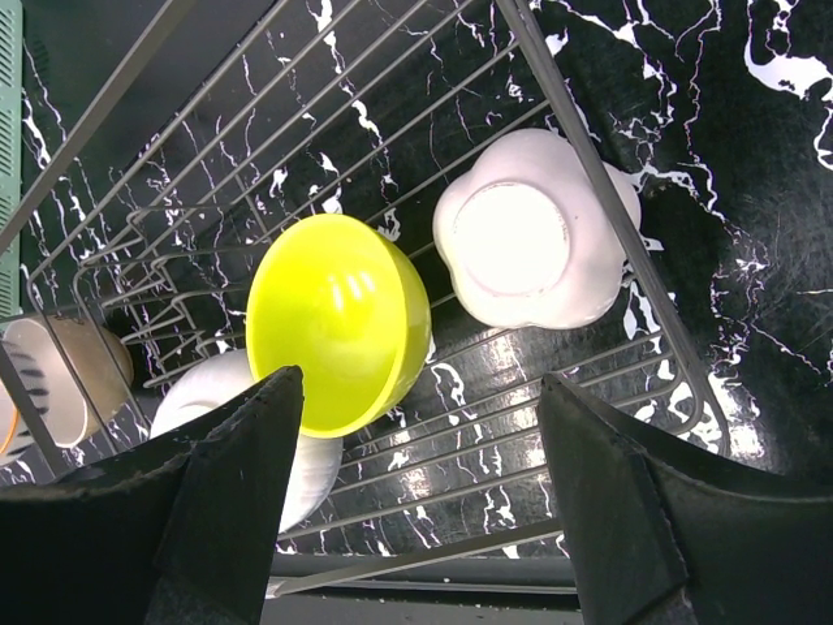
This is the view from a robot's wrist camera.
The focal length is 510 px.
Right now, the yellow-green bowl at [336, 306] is 15.2 cm from the gripper tips.
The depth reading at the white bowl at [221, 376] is 28.8 cm.
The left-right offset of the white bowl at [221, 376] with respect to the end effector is 11.1 cm left.
